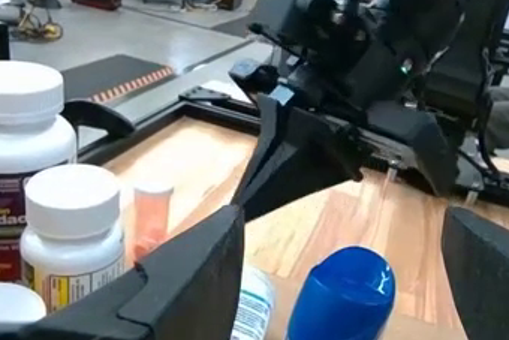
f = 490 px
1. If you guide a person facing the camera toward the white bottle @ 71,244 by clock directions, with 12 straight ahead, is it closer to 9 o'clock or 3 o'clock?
3 o'clock
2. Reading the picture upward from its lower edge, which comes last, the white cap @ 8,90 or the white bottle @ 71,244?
the white cap
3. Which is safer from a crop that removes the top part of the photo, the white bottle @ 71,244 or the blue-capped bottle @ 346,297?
the blue-capped bottle
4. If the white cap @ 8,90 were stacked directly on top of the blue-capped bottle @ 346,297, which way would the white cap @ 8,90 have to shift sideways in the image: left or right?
right
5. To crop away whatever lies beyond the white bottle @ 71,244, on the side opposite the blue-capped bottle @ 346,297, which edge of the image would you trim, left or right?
left
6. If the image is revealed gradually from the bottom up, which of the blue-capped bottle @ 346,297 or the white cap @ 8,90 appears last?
the white cap
